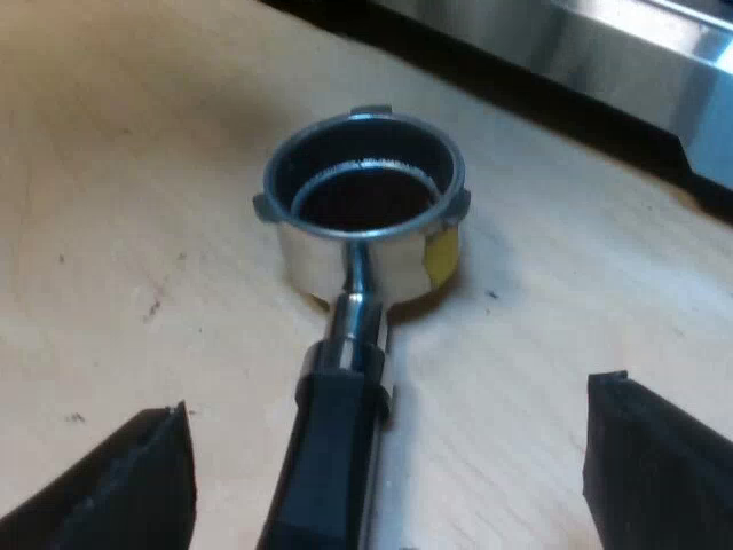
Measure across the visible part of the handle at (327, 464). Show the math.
True size: about 2.1 cm
Endpoints: (286, 456), (372, 473)
Size in the image = sqrt((372 - 286)^2 + (473 - 456)^2) = 88 px
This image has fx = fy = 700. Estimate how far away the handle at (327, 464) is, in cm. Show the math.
Depth = focal length * true size / size in the image = 700 * 2.1 / 88 = 16.7 cm
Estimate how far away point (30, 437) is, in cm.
20.2
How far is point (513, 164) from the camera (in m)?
0.27
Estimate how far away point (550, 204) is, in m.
0.25
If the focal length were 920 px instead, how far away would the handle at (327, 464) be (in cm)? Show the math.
Depth = focal length * true size / size in the image = 920 * 2.1 / 88 = 22.0 cm
